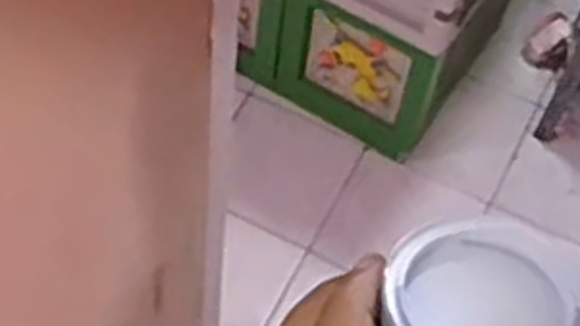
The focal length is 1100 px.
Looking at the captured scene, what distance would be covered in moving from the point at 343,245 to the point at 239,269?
0.276 m

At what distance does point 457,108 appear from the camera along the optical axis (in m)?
2.758

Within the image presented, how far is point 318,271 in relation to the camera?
2.585 meters

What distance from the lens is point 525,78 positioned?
2805 mm

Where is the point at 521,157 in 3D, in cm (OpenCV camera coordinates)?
(56.0, -1.3, 275.8)

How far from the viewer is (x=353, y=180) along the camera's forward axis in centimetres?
267.6

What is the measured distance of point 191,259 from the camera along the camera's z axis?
0.859 metres

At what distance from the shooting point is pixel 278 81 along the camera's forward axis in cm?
270.1

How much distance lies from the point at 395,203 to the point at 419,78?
0.992ft

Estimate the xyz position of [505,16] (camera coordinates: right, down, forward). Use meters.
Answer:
(0.539, -0.367, 2.863)

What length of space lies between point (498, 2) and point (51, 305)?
2418 millimetres

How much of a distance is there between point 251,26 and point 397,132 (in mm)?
428

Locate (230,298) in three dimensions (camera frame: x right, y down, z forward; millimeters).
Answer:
(-134, 304, 2476)

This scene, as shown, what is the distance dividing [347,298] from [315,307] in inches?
0.40

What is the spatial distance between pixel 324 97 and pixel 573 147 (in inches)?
24.55

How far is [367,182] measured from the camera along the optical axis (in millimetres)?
2682

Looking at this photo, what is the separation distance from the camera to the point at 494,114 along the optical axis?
109.08 inches

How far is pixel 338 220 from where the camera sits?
8.609 feet
